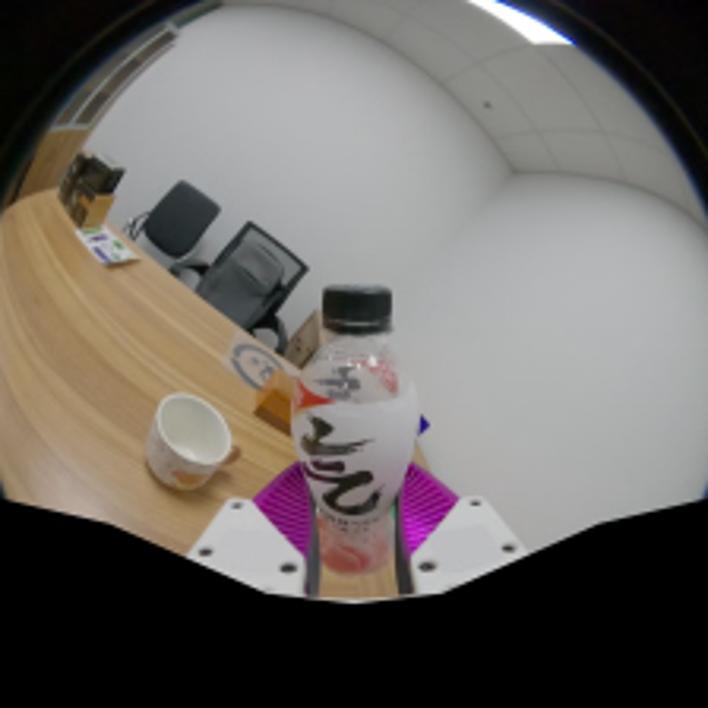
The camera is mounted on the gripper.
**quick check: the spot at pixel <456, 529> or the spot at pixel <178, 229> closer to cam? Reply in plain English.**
When the spot at pixel <456, 529> and the spot at pixel <178, 229> are compared by distance to the camera, the closer is the spot at pixel <456, 529>.

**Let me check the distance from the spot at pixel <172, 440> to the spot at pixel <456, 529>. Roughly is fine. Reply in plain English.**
The distance from the spot at pixel <172, 440> to the spot at pixel <456, 529> is 330 mm.

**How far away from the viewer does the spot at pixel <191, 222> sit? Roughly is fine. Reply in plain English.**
The distance between the lens and the spot at pixel <191, 222> is 1166 mm.

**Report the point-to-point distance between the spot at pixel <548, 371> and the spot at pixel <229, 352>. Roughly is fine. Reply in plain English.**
The distance from the spot at pixel <548, 371> to the spot at pixel <229, 352> is 945 mm.

